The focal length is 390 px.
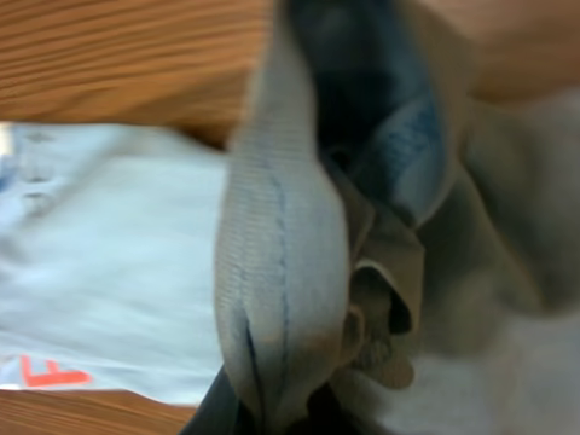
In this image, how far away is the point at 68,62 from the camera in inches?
7.11

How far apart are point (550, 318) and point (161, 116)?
0.579 feet

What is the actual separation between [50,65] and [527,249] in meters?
0.224

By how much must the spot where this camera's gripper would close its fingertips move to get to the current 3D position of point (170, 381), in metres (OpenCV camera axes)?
(-0.058, 0.053, 0.111)

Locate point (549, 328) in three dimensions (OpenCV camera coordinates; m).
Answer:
(0.094, 0.040, 0.147)

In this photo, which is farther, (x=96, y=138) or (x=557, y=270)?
(x=96, y=138)

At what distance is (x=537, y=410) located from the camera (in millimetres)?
160

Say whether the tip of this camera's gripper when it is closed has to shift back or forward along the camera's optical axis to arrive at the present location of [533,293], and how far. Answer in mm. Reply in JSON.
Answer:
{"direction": "forward", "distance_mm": 51}

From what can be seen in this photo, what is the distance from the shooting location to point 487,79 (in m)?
0.137

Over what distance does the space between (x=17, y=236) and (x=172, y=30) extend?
139 mm

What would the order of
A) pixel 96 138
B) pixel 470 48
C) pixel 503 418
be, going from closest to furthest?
1. pixel 470 48
2. pixel 503 418
3. pixel 96 138

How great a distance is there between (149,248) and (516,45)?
0.167m

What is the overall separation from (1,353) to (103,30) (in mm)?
193

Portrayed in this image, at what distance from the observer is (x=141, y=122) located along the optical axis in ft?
0.589

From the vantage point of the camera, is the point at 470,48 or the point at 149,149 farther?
the point at 149,149

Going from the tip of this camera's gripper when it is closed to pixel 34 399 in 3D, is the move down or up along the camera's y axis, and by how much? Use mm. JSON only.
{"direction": "down", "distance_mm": 98}

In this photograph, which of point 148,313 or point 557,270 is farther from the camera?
point 148,313

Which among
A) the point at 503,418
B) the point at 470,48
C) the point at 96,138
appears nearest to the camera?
the point at 470,48

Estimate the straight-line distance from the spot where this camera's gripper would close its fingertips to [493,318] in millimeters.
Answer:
95

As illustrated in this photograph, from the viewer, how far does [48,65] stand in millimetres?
184

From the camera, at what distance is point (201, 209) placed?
17.1 cm

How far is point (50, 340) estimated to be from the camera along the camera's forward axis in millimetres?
209

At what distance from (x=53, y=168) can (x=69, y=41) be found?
62 mm

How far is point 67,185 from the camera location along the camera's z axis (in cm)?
19.1

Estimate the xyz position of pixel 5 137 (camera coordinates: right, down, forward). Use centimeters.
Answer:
(-15.1, -4.3, 19.8)

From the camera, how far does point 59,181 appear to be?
0.630ft

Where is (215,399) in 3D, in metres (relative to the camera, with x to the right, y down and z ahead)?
(-0.012, 0.030, 0.063)
